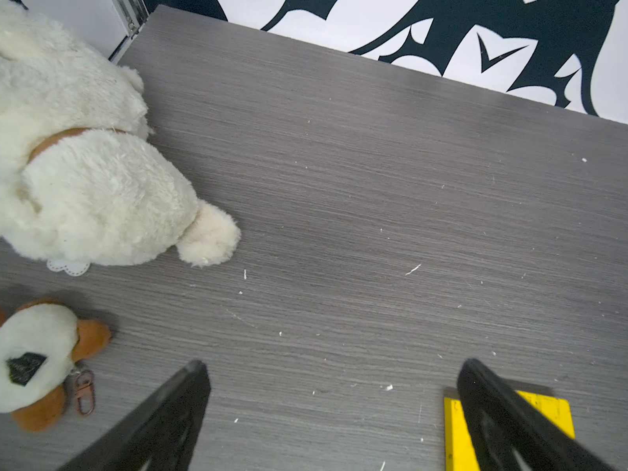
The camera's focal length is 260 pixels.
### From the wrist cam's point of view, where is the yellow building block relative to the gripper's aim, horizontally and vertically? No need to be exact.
The end effector points straight at the yellow building block after shifting 22 cm to the right and 17 cm down.

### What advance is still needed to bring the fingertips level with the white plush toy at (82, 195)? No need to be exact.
Depth-wise, along the approach, the white plush toy lies in front of the fingers by 12 cm.

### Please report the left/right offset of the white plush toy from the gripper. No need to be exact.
The sideways correction needed to align the end effector with the white plush toy is 18 cm to the left.

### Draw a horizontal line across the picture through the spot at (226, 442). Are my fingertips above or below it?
The fingertips appear above the spot at (226, 442) in the picture.

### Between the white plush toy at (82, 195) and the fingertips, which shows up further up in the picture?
The white plush toy at (82, 195) is further up in the picture.

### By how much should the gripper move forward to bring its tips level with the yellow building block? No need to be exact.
Counting only the direction the gripper points, the yellow building block is ahead of the jaw tips by 9 cm.

